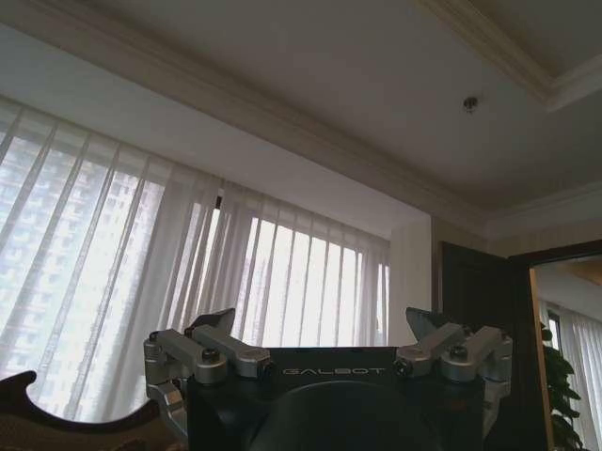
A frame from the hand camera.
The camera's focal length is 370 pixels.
Of the point at x=120, y=277 and the point at x=254, y=185, which lies nearer to the camera?
[A] the point at x=254, y=185 [B] the point at x=120, y=277

[B]

I'd like the distance from the camera to the point at x=245, y=222.
[A] 9.5 ft [B] 3.7 ft [C] 15.2 ft [D] 6.0 ft

[A]

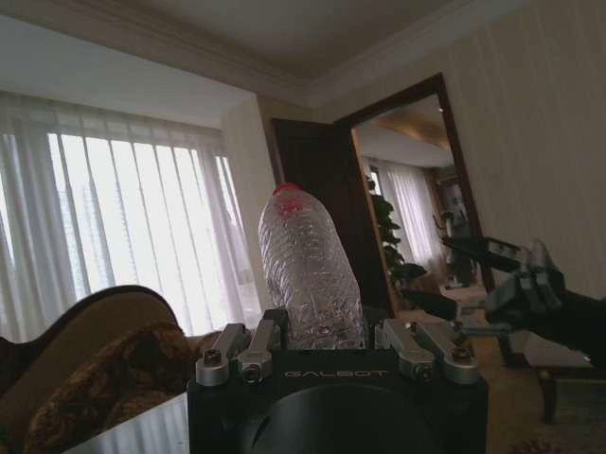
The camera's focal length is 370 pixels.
Of the point at x=57, y=326 and the point at x=66, y=237, which lies nearer to the camera?
[A] the point at x=57, y=326 [B] the point at x=66, y=237

[A]

I'd like the distance from the camera to the point at x=168, y=102.
[A] 3.9 ft [B] 8.3 ft

[B]

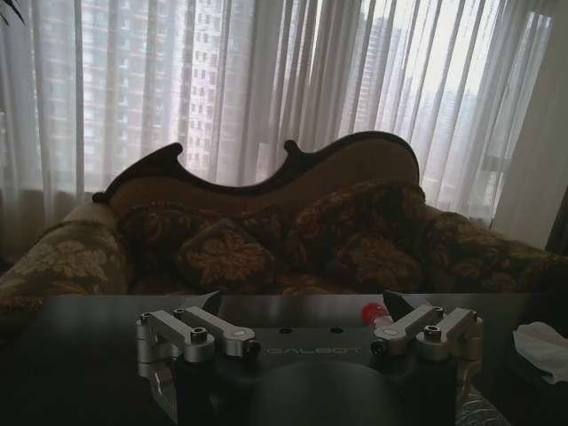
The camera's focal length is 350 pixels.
Of the point at x=261, y=91 and the point at x=374, y=245, which lies nearer to the camera?
[A] the point at x=261, y=91 [B] the point at x=374, y=245

[B]

I'd like the distance from the camera to the point at x=75, y=374.
[A] 0.7 ft [B] 1.2 ft [C] 2.1 ft [D] 0.4 ft

[B]

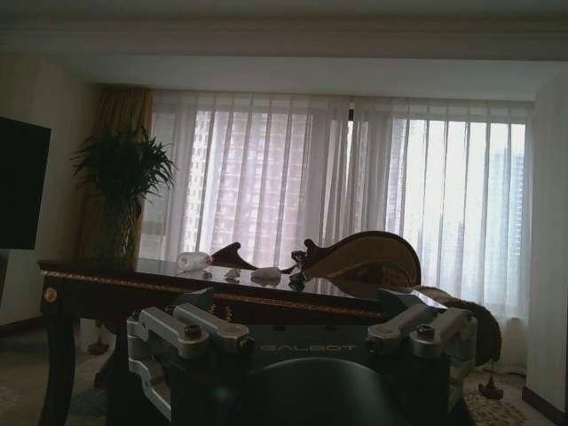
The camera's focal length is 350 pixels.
Of the point at x=305, y=159 and the point at x=531, y=360, which lies nearer to the camera?
[A] the point at x=305, y=159 [B] the point at x=531, y=360

[B]

I'd like the distance from the camera to the point at x=26, y=139.
[A] 38.5 ft [B] 8.3 ft [C] 83.0 ft [D] 17.8 ft

[B]

